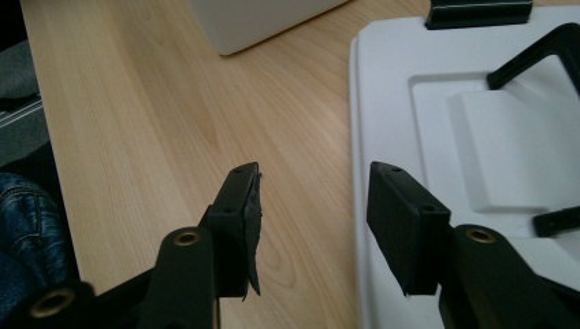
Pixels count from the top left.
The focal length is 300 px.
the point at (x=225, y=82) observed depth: 26 centimetres.
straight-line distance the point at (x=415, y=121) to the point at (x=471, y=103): 4 centimetres.
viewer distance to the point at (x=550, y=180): 16 centimetres.
